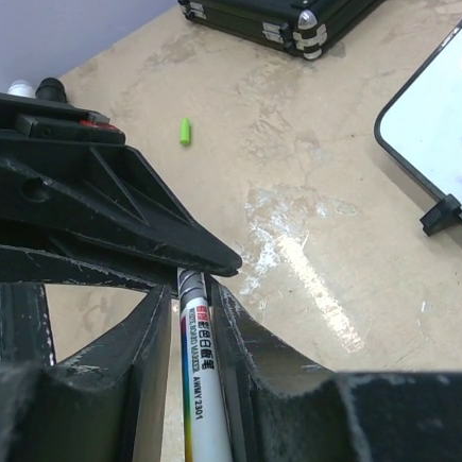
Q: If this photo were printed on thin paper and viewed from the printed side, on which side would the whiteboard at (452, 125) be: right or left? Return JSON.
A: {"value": "right"}
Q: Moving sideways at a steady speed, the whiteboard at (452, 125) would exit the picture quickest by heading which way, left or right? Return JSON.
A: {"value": "right"}
